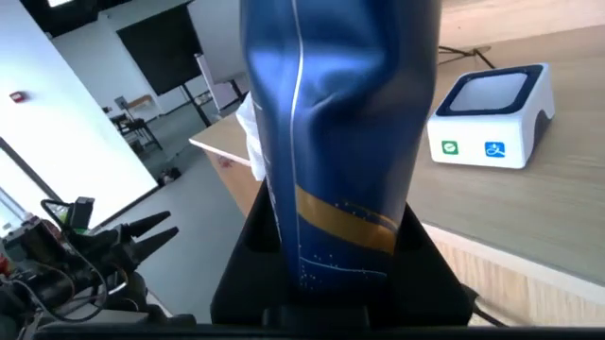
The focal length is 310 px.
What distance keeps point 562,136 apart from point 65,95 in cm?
335.7

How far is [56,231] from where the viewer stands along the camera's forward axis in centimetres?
44.9

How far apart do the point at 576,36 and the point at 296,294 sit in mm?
666

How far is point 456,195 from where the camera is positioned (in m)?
0.323

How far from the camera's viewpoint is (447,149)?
338 millimetres

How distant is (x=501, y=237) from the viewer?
261 mm

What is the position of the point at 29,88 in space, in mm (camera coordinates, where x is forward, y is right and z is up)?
(2542, -2247, 705)

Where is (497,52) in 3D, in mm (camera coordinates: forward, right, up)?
(579, 377, 230)

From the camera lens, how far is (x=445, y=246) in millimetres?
300

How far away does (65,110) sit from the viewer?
2670 mm

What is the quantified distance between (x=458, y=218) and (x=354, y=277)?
273 millimetres

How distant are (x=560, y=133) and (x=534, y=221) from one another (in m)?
0.134

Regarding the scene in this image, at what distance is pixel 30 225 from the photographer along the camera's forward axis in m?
0.430

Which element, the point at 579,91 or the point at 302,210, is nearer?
the point at 302,210

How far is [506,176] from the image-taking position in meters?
0.311

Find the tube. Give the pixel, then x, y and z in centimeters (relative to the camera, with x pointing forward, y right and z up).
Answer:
(341, 132), at (4.9, 0.7, 0.6)

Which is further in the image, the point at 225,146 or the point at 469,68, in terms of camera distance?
the point at 225,146
